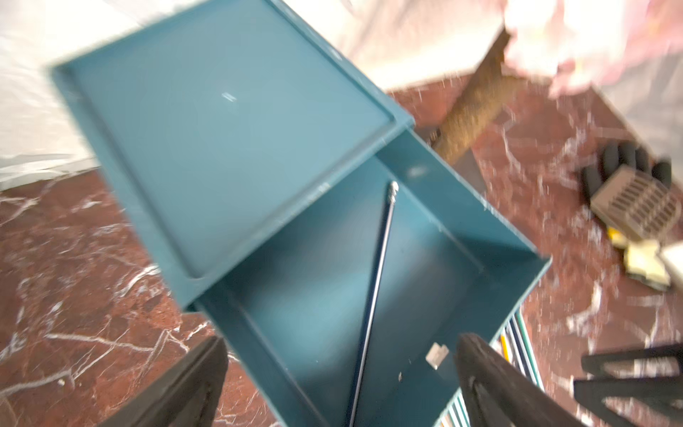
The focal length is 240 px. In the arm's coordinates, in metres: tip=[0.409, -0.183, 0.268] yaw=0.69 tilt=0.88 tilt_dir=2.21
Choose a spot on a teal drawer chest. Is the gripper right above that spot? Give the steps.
Teal drawer chest: at (228, 148)
Going straight down, the gripper lands at: (332, 335)
Error right in the picture ~ -0.074 m
Error up in the picture ~ 0.112 m
Picture right, in the arm's axes = (cos(yaw), sin(yaw)) = (cos(0.69), sin(0.69)) = (0.771, 0.637)
Picture up, in the arm's axes = (-sin(yaw), cos(yaw)) = (-0.637, 0.771)
Move = error right * picture right + error up * picture up = -0.074 * (0.771, 0.637) + 0.112 * (-0.637, 0.771) = (-0.128, 0.039) m
Target = tip + move = (0.409, -0.183) + (-0.128, 0.039) = (0.281, -0.144) m
Distance to move = sqrt((-0.128)**2 + 0.039**2) = 0.134 m
Lined up (within 0.02 m)? 0.134 >= 0.02, so no
